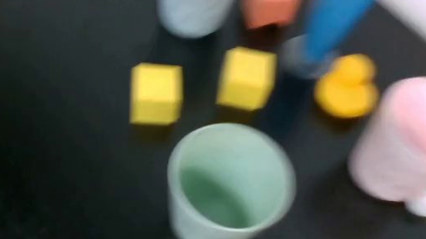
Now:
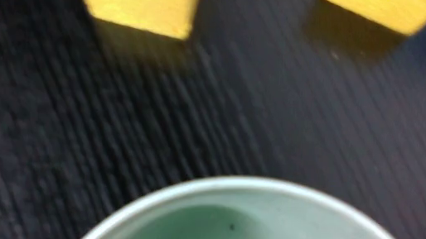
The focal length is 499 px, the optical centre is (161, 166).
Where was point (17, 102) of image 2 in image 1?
[111, 160]
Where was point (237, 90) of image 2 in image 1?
hidden
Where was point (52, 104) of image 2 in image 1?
[129, 157]
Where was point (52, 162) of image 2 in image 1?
[134, 183]
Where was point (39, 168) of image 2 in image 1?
[128, 186]
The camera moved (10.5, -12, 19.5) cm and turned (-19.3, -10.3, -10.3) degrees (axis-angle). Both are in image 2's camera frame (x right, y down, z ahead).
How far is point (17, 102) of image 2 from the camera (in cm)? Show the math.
Match in image 1: (111, 160)
Lens distortion: small
With the camera's turn undone = (111, 160) rotated by (19.3, 10.3, 10.3) degrees = (219, -16)
Parallax in x = 219 - 17 = 202 px
Pixels from centre = 219 - 161 = 58 px
Depth = (focal length · move right - pixels from centre · move ahead) / parallax = (499 · 10.5 - 58 · 19.5) / 202 = (5239.5 - 1131) / 202 = 4108.5 / 202 = 20.3 cm
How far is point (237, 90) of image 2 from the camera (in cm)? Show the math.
Match in image 1: hidden, so can't triangulate
Estimated depth ≈ 20.4 cm
